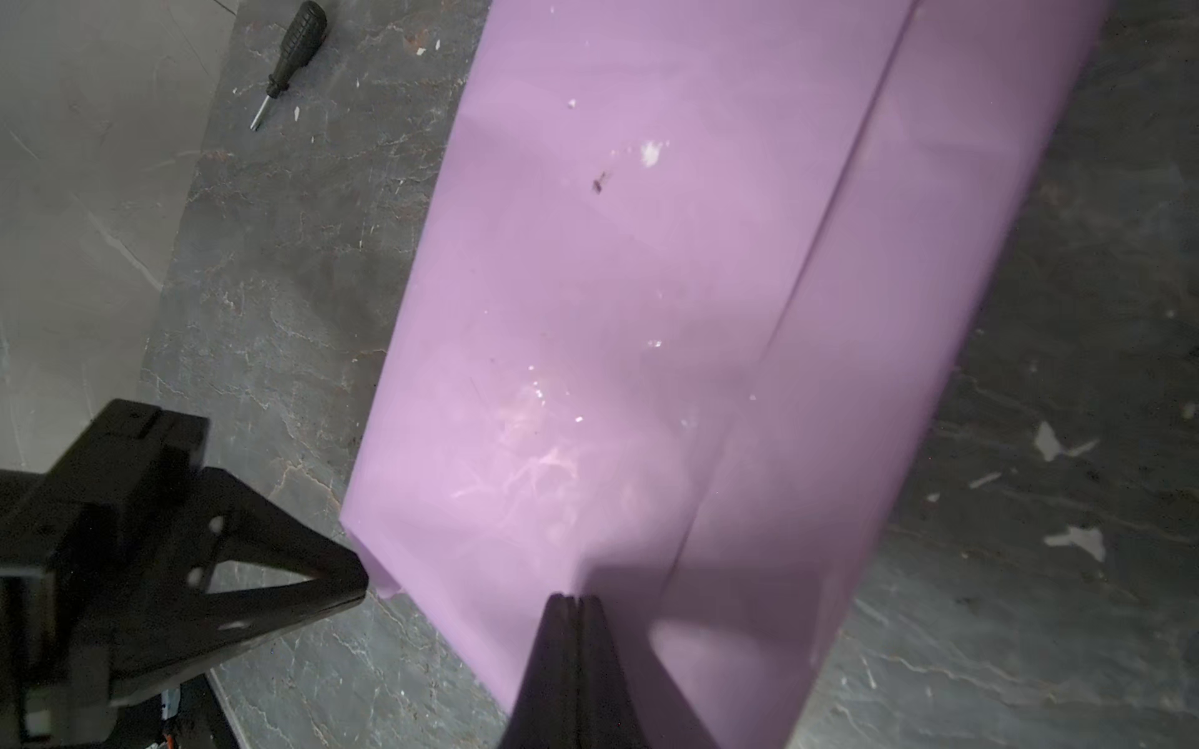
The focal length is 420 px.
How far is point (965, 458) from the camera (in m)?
0.124
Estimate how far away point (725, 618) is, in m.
0.079
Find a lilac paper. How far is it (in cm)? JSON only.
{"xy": [730, 185], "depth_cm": 8.5}
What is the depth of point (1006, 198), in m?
0.068
